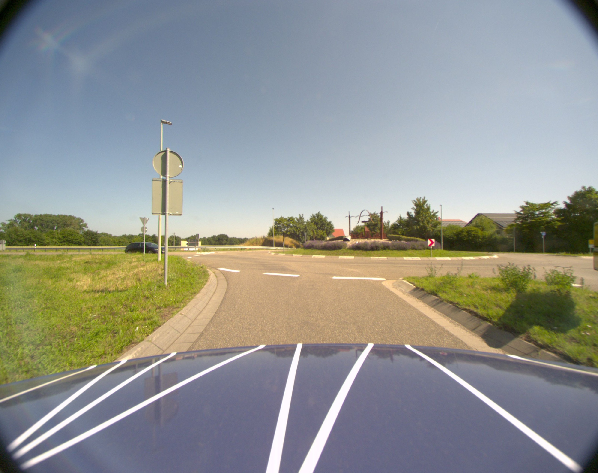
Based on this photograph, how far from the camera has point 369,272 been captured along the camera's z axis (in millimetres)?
9247

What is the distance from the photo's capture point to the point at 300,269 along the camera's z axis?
10.3m

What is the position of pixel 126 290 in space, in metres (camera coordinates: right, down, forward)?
(-5.60, 1.66, 6.77)

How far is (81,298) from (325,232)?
48179 mm

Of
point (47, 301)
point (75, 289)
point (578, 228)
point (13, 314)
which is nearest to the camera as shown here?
point (13, 314)

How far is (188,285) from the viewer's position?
257 inches

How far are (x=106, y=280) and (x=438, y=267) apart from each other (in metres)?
15.8

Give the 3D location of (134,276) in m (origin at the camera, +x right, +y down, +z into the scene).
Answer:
(-6.86, 1.55, 8.72)

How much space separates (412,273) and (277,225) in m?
39.2

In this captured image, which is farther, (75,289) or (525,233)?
(525,233)

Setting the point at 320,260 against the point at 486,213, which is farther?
the point at 486,213

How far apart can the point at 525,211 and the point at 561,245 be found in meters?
6.36

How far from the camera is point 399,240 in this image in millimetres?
20387

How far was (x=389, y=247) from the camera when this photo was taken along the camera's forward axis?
1698cm

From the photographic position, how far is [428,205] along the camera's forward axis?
41689 mm

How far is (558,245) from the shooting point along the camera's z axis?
30509mm

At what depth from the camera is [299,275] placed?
8687 mm

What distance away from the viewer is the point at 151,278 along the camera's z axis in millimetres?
7789

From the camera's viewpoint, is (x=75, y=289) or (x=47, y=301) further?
(x=75, y=289)

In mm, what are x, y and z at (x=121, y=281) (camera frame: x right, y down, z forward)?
(-7057, 1697, 8291)

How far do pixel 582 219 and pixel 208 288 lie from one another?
151ft

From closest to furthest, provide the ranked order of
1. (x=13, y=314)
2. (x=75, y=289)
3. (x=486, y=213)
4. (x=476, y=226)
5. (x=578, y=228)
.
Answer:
(x=13, y=314) → (x=75, y=289) → (x=578, y=228) → (x=476, y=226) → (x=486, y=213)

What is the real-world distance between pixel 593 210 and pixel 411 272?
128 ft
